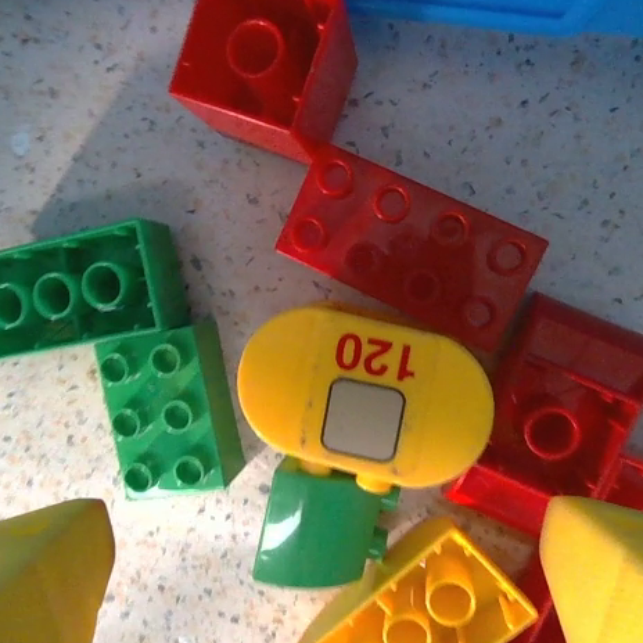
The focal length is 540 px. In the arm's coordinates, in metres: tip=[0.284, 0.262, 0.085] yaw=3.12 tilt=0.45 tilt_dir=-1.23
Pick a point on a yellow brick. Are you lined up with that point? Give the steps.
Yellow brick: pixel (420, 604)
Where the gripper would land: (353, 459)
Gap right in the picture ≈ 0.017 m
Gap up in the picture ≈ -0.045 m
Picture right, in the arm's axes = (cos(yaw), sin(yaw)) = (cos(3.12), sin(3.12)) = (-1.000, 0.022)
Picture up, in the arm's axes = (-sin(yaw), cos(yaw)) = (-0.022, -1.000)
Move = gap right × picture right + gap up × picture up = 0.017 × (-1.000, 0.022) + (-0.045) × (-0.022, -1.000) = (-0.016, 0.045) m
New position = tip + move = (0.284, 0.262) + (-0.016, 0.045) = (0.268, 0.307) m
Distance to move = √((-0.016)² + 0.045²) = 0.048 m
Lined up (within 0.02 m)? 0.048 ≥ 0.02, so no
